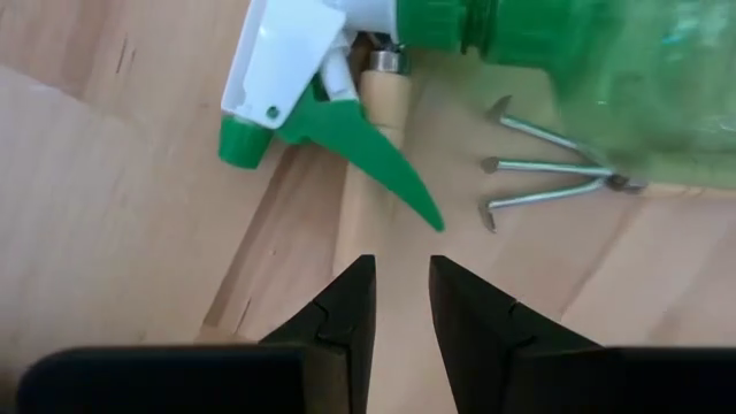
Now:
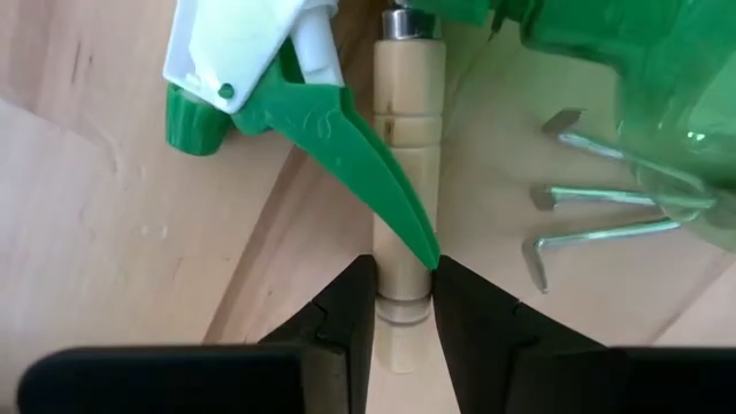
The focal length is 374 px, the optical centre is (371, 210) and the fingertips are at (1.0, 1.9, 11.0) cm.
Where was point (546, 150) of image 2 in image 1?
[491, 131]
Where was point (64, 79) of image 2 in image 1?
[110, 70]
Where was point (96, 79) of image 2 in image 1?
[137, 71]
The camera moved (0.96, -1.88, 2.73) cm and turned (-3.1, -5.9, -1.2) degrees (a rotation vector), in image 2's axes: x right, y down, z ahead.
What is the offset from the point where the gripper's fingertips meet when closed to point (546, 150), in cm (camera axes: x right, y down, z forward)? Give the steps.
Same point in image 1: (491, 131)
Lens distortion: small
Corrected for the turn = (491, 131) rotated by (3.1, 5.9, 1.2) degrees = (539, 109)
Parallax in y = 109 - 150 = -41 px
Pixels from centre = 109 - 210 = -101 px
Depth = (focal length * move down - pixels from centre * move ahead) / parallax = (374 * (-1.88) - (-101) * 2.73) / (-41) = (-703.12 - (-275.73)) / (-41) = -427.39 / (-41) = 10.4 cm
Right of the camera = (x - centre x) * depth / focal length = (546 - 371) * 10.4 / 374 = 4.9 cm
Down from the camera = (y - centre y) * depth / focal length = (150 - 210) * 10.4 / 374 = -1.7 cm
From the fingertips = (right, down, depth) - fingertips = (4.9, -1.7, 10.4) - (1.0, 1.9, 11.0) = (3.9, -3.6, -0.6) cm
If I closed now, would that point be between the fingertips? no
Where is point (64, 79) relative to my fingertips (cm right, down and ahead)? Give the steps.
Same point in image 1: (110, 70)
Lens distortion: small
Corrected for the turn = (110, 70) rotated by (3.1, 5.9, 1.2) degrees = (162, 51)
Parallax in x = 162 - 64 = 98 px
Pixels from centre = 162 - 371 = -209 px
Depth = (focal length * move right - pixels from centre * move ahead) / parallax = (374 * 0.96 - (-209) * 2.73) / 98 = (359.04 - (-570.57)) / 98 = 929.61 / 98 = 9.5 cm
Right of the camera = (x - centre x) * depth / focal length = (64 - 371) * 9.5 / 374 = -7.8 cm
Down from the camera = (y - centre y) * depth / focal length = (79 - 210) * 9.5 / 374 = -3.3 cm
From the fingertips = (right, down, depth) - fingertips = (-7.8, -3.3, 9.5) - (1.0, 1.9, 11.0) = (-8.8, -5.2, -1.5) cm
If I closed now, would that point be between the fingertips? no
